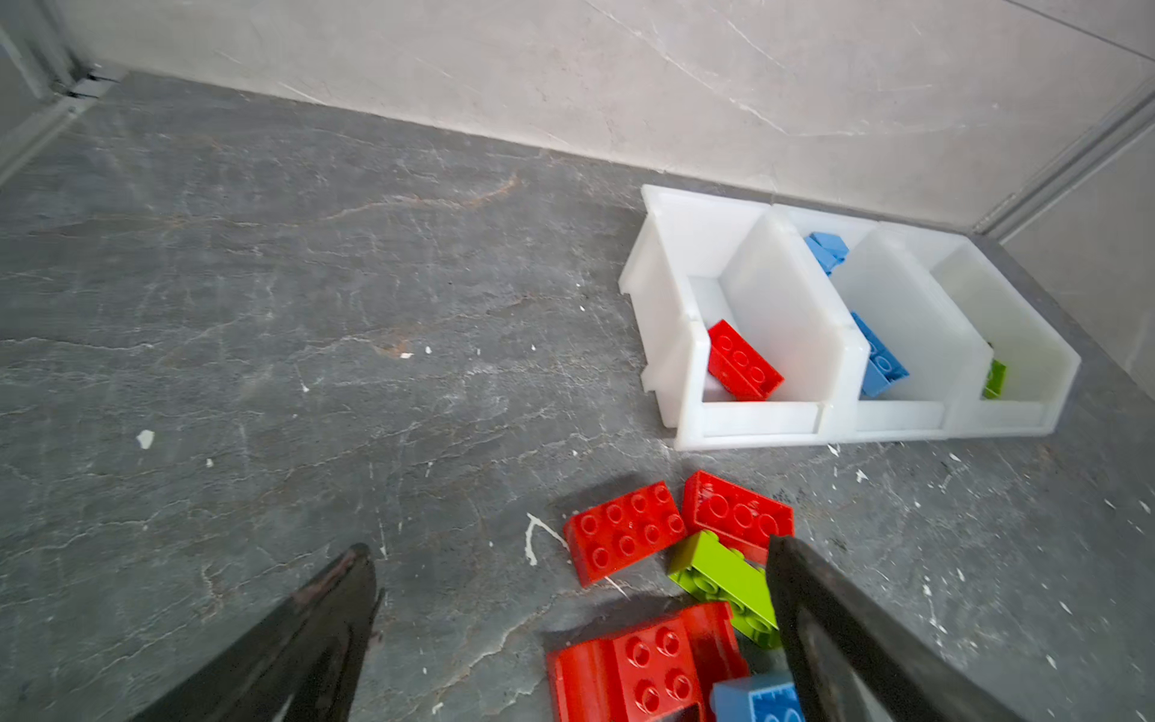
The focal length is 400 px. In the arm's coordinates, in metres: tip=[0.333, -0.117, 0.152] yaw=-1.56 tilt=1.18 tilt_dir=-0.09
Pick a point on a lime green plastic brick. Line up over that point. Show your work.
Lime green plastic brick: at (711, 570)
Spot straight below the gripper: (509, 647)
Gap right in the image ≈ 0.098 m
Gap up in the image ≈ 0.028 m
Image right, in the arm's axes = (cos(yaw), sin(yaw)) = (cos(-1.56), sin(-1.56)) = (0.011, -1.000)
Image up, in the arm's axes = (-sin(yaw), cos(yaw)) = (1.000, 0.011)
Move = gap right × image right + gap up × image up = 0.098 × (0.011, -1.000) + 0.028 × (1.000, 0.011) = (0.029, -0.098) m
New position = tip + move = (0.333, -0.117) + (0.029, -0.098) = (0.362, -0.215) m
Length of the move = √(0.029² + (-0.098)²) = 0.102 m
Lined up to begin with (within 0.02 m)? 0.102 ≥ 0.02, so no
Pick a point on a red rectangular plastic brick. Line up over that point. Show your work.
Red rectangular plastic brick: at (635, 524)
Spot straight below the gripper: (509, 647)
Gap right in the image ≈ 0.064 m
Gap up in the image ≈ 0.051 m
Image right, in the arm's axes = (cos(yaw), sin(yaw)) = (cos(-1.56), sin(-1.56)) = (0.011, -1.000)
Image up, in the arm's axes = (-sin(yaw), cos(yaw)) = (1.000, 0.011)
Move = gap right × image right + gap up × image up = 0.064 × (0.011, -1.000) + 0.051 × (1.000, 0.011) = (0.052, -0.063) m
New position = tip + move = (0.333, -0.117) + (0.052, -0.063) = (0.385, -0.180) m
Length of the move = √(0.052² + (-0.063)²) = 0.082 m
Lined up to begin with (within 0.02 m)? 0.082 ≥ 0.02, so no
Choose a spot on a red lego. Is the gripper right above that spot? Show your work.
Red lego: at (743, 372)
Spot straight below the gripper: (509, 647)
Gap right in the image ≈ 0.163 m
Gap up in the image ≈ 0.162 m
Image right, in the arm's axes = (cos(yaw), sin(yaw)) = (cos(-1.56), sin(-1.56)) = (0.011, -1.000)
Image up, in the arm's axes = (-sin(yaw), cos(yaw)) = (1.000, 0.011)
Move = gap right × image right + gap up × image up = 0.163 × (0.011, -1.000) + 0.162 × (1.000, 0.011) = (0.164, -0.161) m
New position = tip + move = (0.333, -0.117) + (0.164, -0.161) = (0.497, -0.278) m
Length of the move = √(0.164² + (-0.161)²) = 0.230 m
Lined up (within 0.02 m)? 0.230 ≥ 0.02, so no
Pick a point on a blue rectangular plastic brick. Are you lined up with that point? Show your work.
Blue rectangular plastic brick: at (760, 698)
Spot straight below the gripper: (509, 647)
Gap right in the image ≈ 0.106 m
Gap up in the image ≈ -0.020 m
Image right, in the arm's axes = (cos(yaw), sin(yaw)) = (cos(-1.56), sin(-1.56)) = (0.011, -1.000)
Image up, in the arm's axes = (-sin(yaw), cos(yaw)) = (1.000, 0.011)
Move = gap right × image right + gap up × image up = 0.106 × (0.011, -1.000) + (-0.020) × (1.000, 0.011) = (-0.019, -0.106) m
New position = tip + move = (0.333, -0.117) + (-0.019, -0.106) = (0.314, -0.223) m
Length of the move = √((-0.019)² + (-0.106)²) = 0.108 m
Lined up (within 0.02 m)? 0.108 ≥ 0.02, so no
